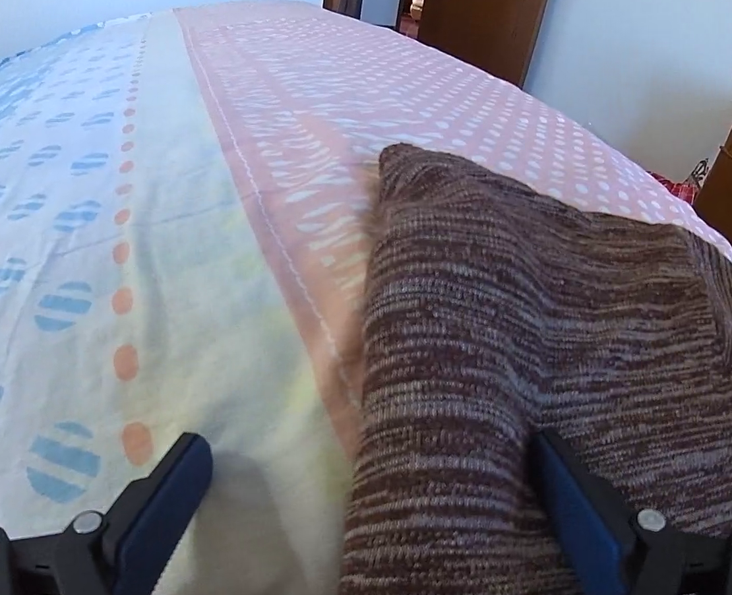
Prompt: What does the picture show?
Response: A gripper's view of a brown striped knit garment lying on a bed with a pastel patterned cover.

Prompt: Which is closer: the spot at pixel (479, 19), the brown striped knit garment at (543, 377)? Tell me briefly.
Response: the brown striped knit garment at (543, 377)

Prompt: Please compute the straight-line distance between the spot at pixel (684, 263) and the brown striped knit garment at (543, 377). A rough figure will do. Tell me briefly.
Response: Around 4 in.

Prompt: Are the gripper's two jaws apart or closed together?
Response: apart

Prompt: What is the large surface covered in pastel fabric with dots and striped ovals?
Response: a bed

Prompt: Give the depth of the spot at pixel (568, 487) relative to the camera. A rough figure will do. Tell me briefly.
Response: Somewhere near 3 in.

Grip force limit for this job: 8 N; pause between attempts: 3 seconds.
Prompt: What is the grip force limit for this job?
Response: 8 N

